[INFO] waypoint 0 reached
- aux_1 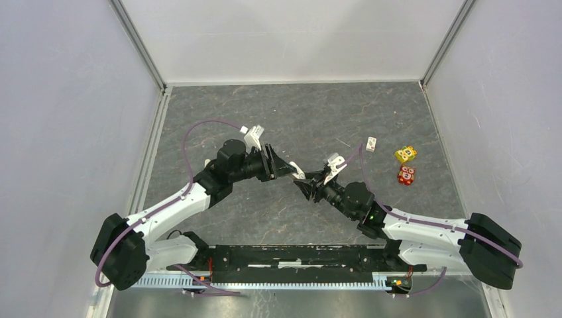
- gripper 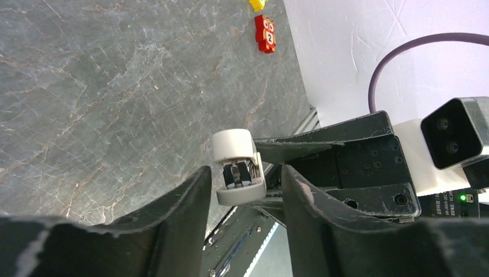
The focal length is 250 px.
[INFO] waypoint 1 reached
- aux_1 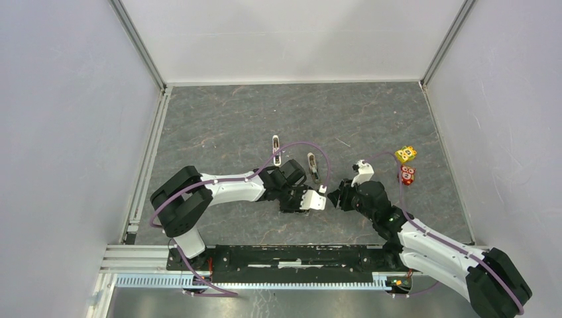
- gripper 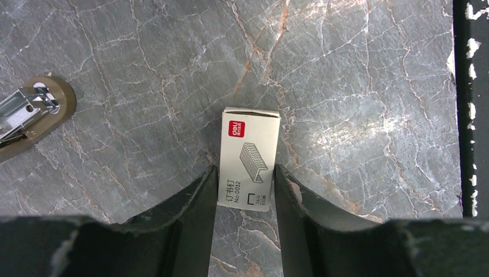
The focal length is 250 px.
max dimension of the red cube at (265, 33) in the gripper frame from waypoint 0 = 73 millimeters
